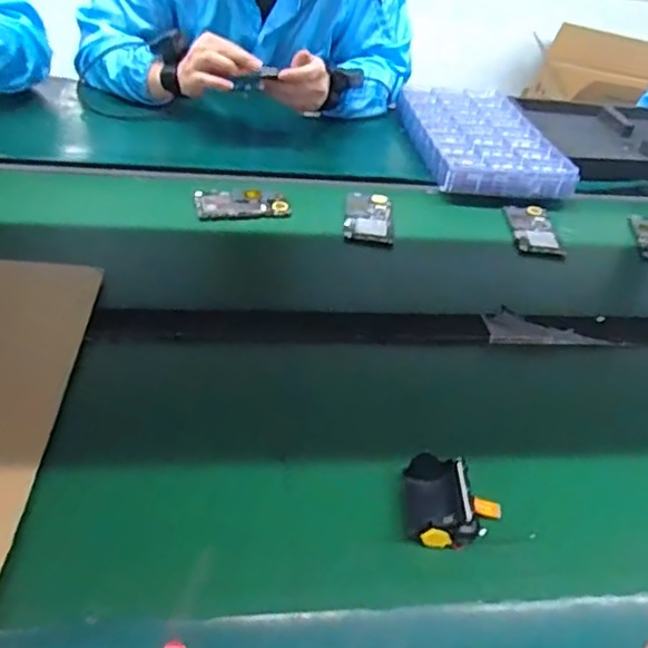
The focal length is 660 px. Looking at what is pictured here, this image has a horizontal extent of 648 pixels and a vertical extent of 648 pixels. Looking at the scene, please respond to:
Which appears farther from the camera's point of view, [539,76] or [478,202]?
[539,76]

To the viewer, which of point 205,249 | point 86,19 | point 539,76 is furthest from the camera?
point 539,76

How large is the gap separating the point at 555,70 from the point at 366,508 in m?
2.165

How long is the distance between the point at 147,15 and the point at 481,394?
2.658 feet

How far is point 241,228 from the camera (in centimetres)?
85.3

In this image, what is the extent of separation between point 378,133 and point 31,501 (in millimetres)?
884

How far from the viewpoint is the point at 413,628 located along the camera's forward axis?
0.456 m

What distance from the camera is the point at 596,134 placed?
1195mm

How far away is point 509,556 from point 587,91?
210.4 centimetres

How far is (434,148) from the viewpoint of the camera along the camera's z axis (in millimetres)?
992

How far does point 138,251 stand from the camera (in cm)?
82.2

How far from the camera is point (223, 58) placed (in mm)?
937

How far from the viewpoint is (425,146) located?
1.011m

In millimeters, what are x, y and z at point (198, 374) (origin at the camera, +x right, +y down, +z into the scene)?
(-129, 52, 677)

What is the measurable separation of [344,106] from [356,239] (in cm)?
36.4

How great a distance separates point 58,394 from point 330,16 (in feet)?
2.734

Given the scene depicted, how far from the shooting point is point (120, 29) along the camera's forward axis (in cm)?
107.2

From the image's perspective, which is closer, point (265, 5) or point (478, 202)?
point (478, 202)

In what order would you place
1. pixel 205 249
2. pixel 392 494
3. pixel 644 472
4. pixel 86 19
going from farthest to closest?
pixel 86 19
pixel 205 249
pixel 644 472
pixel 392 494

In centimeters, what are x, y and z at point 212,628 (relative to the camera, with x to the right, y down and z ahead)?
(-7.5, 20.4, 44.1)

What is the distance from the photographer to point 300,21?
44.09 inches

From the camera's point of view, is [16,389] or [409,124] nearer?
[16,389]

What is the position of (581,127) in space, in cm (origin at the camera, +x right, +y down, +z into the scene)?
(47.3, -36.1, 120.4)
